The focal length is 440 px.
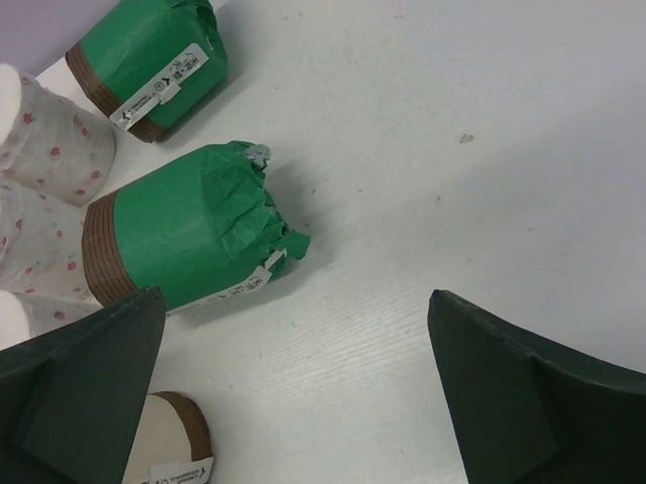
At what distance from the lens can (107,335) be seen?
102mm

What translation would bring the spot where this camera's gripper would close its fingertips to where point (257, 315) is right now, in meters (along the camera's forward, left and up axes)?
(0.224, 0.046, -0.044)

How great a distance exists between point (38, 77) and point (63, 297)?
0.342 m

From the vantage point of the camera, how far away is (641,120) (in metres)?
0.304

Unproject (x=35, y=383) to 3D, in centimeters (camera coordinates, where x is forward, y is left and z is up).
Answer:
(7.4, 5.1, -2.5)

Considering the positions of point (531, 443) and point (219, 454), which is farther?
point (219, 454)

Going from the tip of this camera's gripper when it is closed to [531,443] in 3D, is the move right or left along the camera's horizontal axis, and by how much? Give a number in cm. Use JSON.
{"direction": "right", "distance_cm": 5.0}

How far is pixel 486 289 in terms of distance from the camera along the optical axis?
312 millimetres

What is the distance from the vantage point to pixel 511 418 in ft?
0.303

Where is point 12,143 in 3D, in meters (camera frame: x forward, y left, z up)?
(0.389, 0.288, 0.091)

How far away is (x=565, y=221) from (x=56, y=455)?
12.48 inches

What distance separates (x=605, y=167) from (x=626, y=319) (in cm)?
10.2

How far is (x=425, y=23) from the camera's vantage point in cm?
38.5

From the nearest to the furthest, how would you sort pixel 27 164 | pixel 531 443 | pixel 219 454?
pixel 531 443
pixel 219 454
pixel 27 164

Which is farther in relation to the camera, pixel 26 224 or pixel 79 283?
pixel 79 283

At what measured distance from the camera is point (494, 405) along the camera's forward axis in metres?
0.100

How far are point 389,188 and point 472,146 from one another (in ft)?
0.232

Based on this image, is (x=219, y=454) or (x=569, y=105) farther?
(x=219, y=454)

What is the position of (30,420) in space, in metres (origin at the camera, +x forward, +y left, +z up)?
(0.073, 0.051, -0.031)

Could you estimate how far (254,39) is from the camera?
17.90 inches

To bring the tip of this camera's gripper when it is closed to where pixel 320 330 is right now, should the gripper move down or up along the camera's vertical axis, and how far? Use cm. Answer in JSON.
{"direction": "down", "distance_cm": 5.2}

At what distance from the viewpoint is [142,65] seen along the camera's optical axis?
14.94 inches

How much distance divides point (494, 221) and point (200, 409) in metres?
0.282

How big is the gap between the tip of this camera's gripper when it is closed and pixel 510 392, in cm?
7.6

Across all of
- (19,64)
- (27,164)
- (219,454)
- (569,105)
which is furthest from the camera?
(19,64)

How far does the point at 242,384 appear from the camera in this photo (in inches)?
14.24
